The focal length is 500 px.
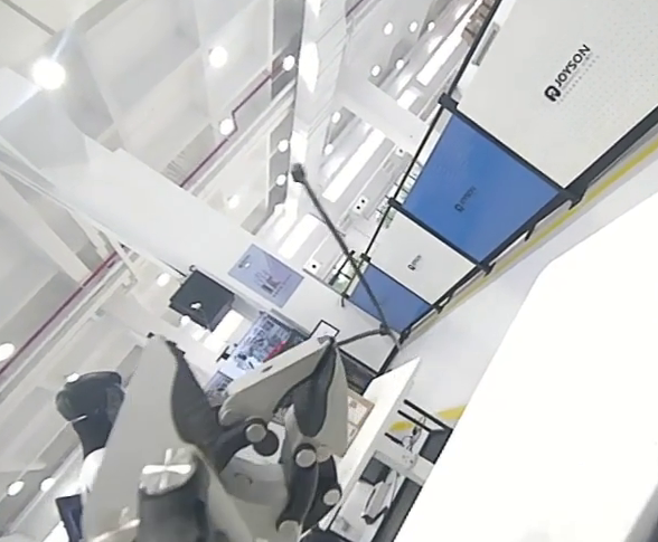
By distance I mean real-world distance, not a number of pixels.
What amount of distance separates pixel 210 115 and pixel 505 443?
17.129ft

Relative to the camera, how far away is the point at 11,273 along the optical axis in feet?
16.273

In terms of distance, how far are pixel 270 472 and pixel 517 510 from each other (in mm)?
246

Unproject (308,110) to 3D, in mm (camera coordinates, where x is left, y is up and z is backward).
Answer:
(126, 1606, -5400)

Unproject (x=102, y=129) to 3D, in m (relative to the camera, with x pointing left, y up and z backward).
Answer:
(1.602, 1.062, -4.583)

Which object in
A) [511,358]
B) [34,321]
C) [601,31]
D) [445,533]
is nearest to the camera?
[445,533]

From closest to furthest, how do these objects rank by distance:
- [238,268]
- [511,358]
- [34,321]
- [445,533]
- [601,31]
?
[445,533]
[511,358]
[601,31]
[238,268]
[34,321]

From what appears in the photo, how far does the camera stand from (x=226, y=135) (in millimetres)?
5559

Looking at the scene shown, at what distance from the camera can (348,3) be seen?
17.158 ft

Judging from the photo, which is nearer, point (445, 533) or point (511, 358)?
point (445, 533)

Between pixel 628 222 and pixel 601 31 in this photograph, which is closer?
pixel 628 222

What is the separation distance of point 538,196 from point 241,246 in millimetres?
2200

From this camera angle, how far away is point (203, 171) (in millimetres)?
5466

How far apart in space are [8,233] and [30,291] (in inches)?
26.58

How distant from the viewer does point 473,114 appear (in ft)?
8.304

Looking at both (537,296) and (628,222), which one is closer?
(628,222)

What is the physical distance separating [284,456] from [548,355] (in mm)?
358

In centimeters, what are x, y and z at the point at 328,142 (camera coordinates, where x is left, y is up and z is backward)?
(-7.0, 134.0, -556.8)

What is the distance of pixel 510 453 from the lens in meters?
0.443

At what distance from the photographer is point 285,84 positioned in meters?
5.626

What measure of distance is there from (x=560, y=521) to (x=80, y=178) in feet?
13.311

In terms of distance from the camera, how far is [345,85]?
5.205 m

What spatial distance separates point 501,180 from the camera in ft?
9.017
